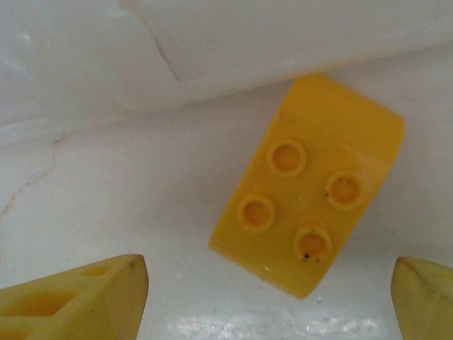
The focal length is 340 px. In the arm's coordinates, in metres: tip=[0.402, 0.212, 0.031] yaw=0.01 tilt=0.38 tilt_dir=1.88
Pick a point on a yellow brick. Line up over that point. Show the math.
Yellow brick: pixel (306, 183)
Spot straight below the gripper: (270, 273)
Error right in the image ≈ 0.009 m
Error up in the image ≈ 0.027 m
Image right, in the arm's axes = (cos(yaw), sin(yaw)) = (cos(0.01), sin(0.01)) = (1.000, 0.010)
Image up, in the arm's axes = (-sin(yaw), cos(yaw)) = (-0.010, 1.000)
Move = error right * image right + error up * image up = 0.009 * (1.000, 0.010) + 0.027 * (-0.010, 1.000) = (0.009, 0.027) m
Goal = tip + move = (0.402, 0.212) + (0.009, 0.027) = (0.411, 0.239) m
Length of the move = sqrt(0.009^2 + 0.027^2) = 0.028 m
Lined up before the move (within 0.02 m)? 0.028 >= 0.02, so no
